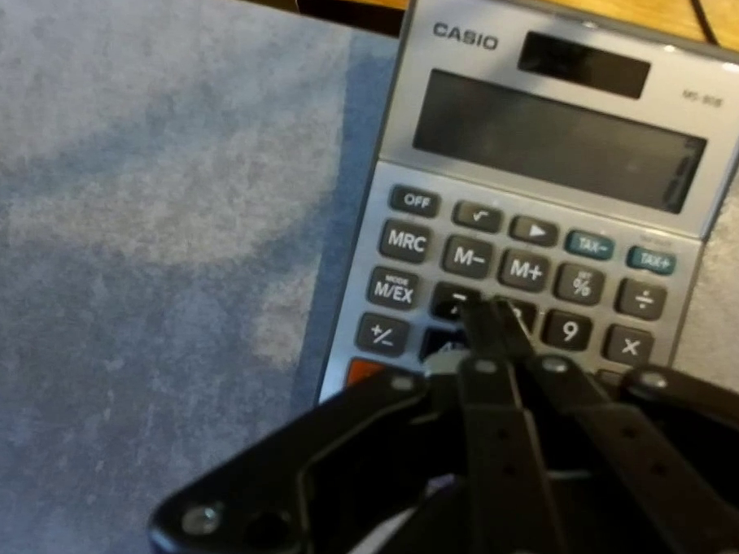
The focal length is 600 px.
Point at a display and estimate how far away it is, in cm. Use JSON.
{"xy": [512, 131], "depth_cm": 17.3}
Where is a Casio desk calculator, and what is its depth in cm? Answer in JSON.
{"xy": [570, 120], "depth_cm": 17.3}
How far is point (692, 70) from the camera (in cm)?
16.8
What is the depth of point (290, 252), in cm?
18.9
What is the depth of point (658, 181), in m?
0.176
